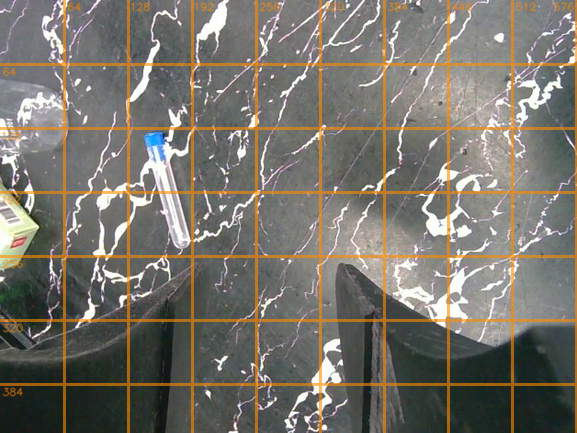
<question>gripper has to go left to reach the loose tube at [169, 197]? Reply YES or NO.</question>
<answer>YES</answer>
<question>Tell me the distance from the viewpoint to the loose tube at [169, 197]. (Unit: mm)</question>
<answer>293 mm</answer>
